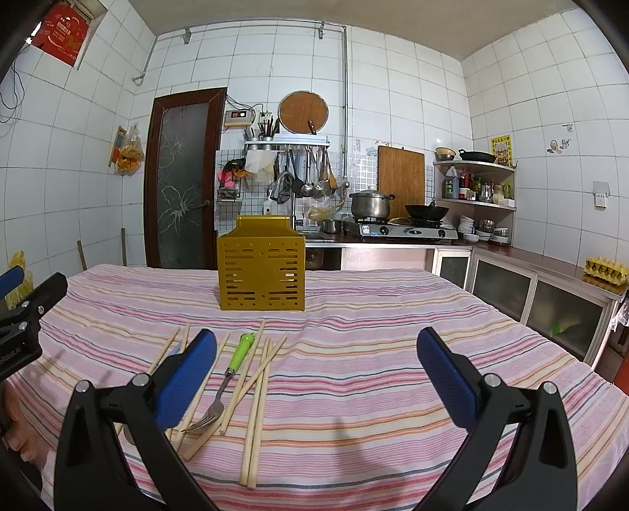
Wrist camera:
the spot at <495, 283> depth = 3.9 feet
lens-to-spot at <464, 246> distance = 4.5 feet
3D dist the spot at <258, 260> to the spot at <125, 168> = 6.1 feet
depth reading for the spot at <175, 245> = 5.5 feet
the spot at <402, 132> observed depth = 5.7 feet
spatial distance the spot at <464, 246> to the spot at <402, 132> = 3.5 feet
which farther the spot at <258, 260> or the spot at <125, 168> = The spot at <125, 168>
